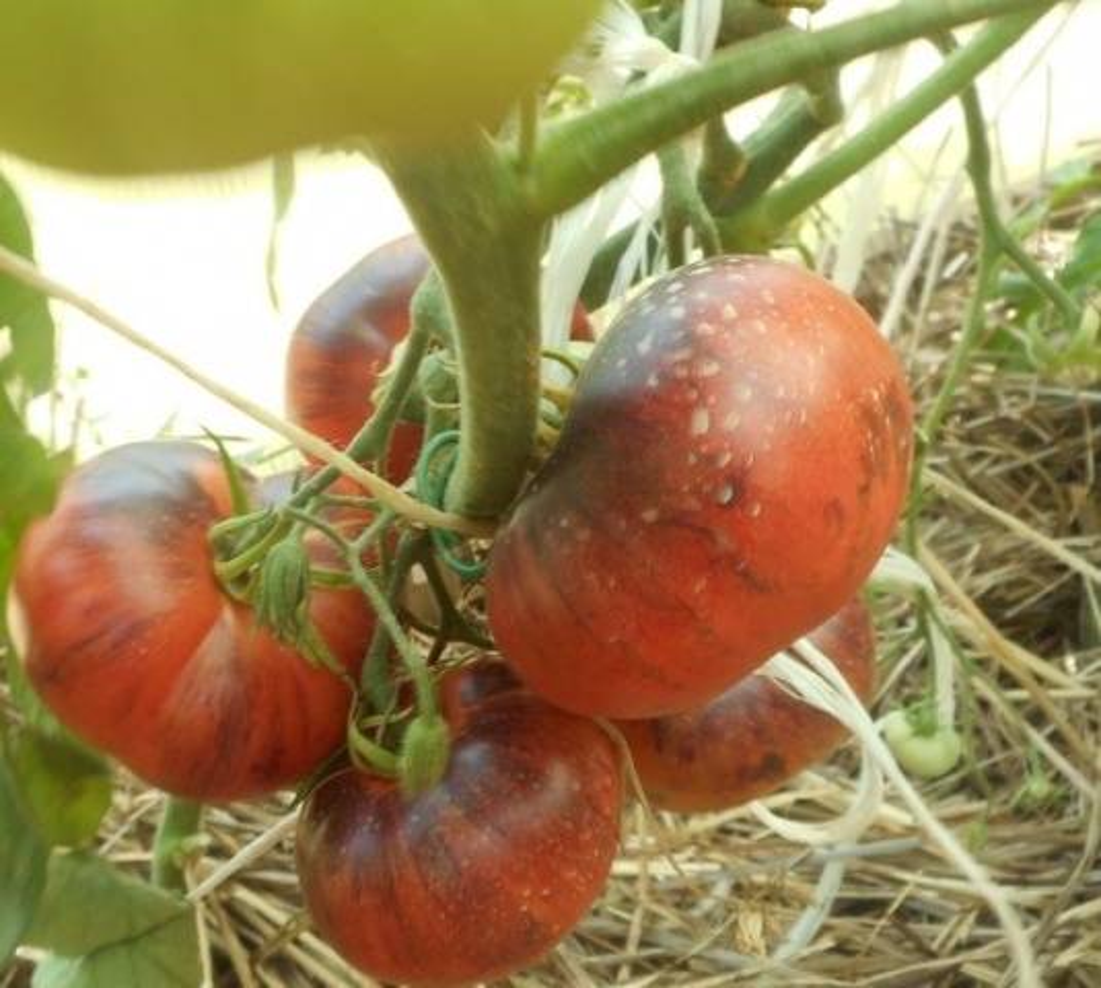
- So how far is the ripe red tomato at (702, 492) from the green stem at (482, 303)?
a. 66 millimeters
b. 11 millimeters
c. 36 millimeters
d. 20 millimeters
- a
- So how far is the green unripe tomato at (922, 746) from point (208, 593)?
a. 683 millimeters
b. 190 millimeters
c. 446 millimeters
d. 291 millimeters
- d
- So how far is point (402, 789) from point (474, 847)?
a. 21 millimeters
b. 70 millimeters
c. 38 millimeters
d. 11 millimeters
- a
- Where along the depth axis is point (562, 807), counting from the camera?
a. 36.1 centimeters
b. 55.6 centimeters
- b
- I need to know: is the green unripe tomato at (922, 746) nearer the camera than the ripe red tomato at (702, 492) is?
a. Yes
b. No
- b
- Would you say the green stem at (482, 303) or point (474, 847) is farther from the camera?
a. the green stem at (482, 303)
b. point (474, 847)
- b
